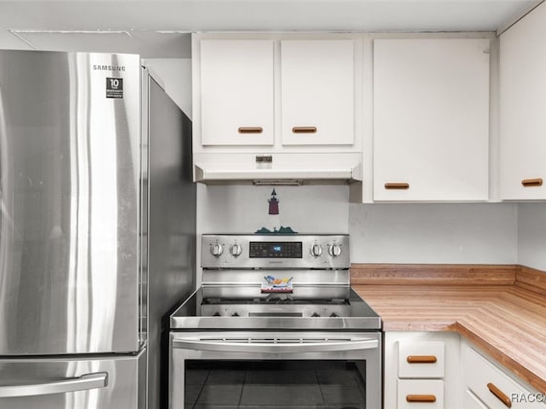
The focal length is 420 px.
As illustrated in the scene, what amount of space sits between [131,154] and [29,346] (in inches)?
27.0

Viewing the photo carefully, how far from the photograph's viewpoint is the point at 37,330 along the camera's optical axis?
132cm

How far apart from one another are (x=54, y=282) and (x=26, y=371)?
30 cm

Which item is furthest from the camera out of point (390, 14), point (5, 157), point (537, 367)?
point (390, 14)

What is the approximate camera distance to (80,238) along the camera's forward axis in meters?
1.33

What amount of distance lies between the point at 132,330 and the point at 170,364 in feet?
0.91

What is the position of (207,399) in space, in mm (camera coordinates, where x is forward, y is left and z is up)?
(1559, 244, -726)

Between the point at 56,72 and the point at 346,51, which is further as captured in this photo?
the point at 346,51

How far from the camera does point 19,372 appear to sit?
4.36 ft

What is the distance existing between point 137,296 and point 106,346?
185 millimetres

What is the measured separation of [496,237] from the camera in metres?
2.24

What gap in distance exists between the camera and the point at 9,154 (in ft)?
4.28

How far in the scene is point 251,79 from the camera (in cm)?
191

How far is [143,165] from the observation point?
4.51ft

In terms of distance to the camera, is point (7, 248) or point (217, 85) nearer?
point (7, 248)

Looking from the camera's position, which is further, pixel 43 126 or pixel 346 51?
pixel 346 51

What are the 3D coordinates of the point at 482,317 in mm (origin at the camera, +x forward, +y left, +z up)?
(1572, -784, -423)

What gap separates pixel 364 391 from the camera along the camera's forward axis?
153 cm

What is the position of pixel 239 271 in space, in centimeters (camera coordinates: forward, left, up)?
(217, 17, -35)

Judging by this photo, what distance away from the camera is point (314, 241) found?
2156 mm

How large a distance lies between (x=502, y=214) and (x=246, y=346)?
1.57m

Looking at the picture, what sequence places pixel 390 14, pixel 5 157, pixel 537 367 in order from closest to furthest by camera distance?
pixel 537 367
pixel 5 157
pixel 390 14

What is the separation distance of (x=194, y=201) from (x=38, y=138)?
99 cm
